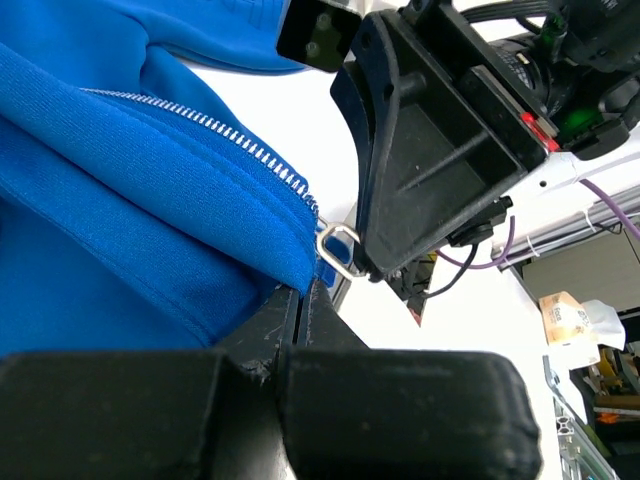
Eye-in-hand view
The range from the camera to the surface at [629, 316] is 295 centimeters.
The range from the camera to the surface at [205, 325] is 13 centimeters.
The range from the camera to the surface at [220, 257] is 14 centimeters.
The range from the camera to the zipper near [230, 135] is 14 centimeters.
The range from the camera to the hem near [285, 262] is 13 centimeters.
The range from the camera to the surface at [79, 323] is 17 centimeters.
